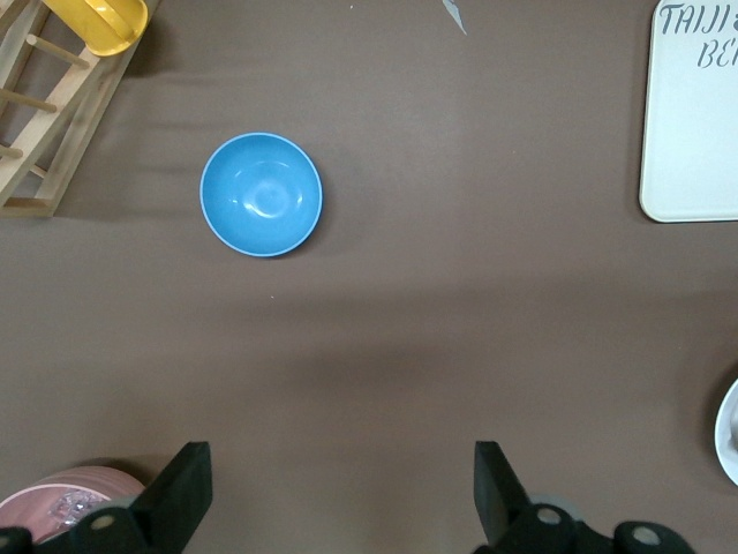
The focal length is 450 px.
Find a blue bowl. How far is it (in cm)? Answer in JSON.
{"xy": [260, 185], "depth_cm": 53.3}
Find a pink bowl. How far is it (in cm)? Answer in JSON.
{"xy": [24, 508], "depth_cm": 57.8}
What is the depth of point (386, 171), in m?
0.54
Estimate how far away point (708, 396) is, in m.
0.59
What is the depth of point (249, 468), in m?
0.61
